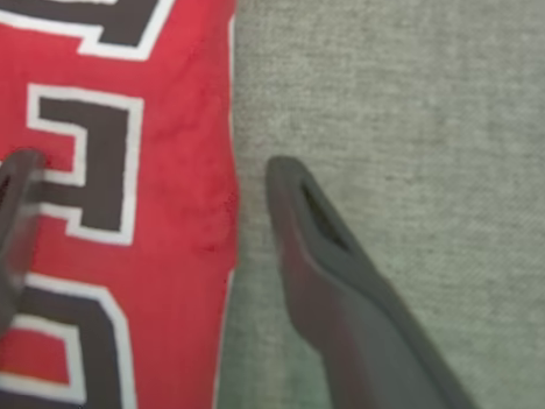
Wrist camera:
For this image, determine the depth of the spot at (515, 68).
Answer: 11.7 centimetres
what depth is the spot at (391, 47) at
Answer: 11.5 centimetres
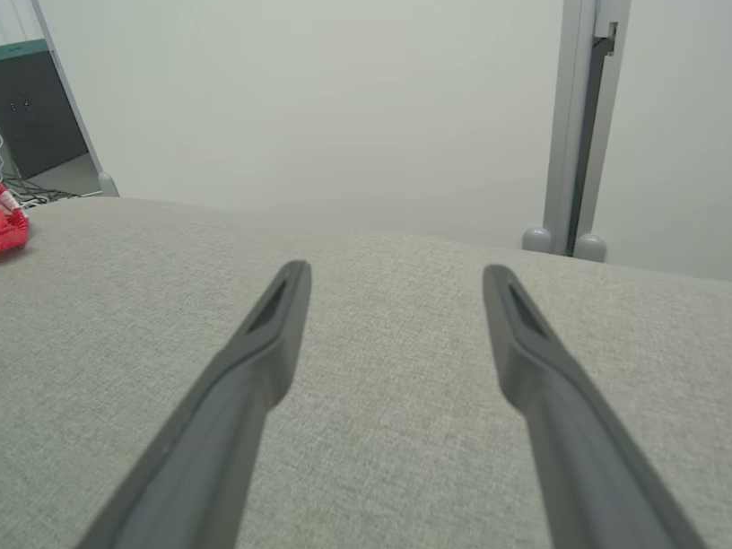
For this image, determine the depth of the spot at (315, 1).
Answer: 58.4 centimetres
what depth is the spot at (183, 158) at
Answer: 88.7 centimetres
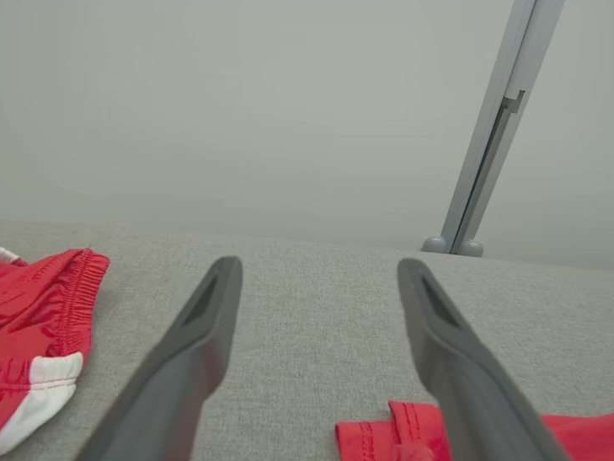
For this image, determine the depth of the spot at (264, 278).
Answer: 34.4 centimetres
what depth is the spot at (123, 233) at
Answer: 39.8 centimetres
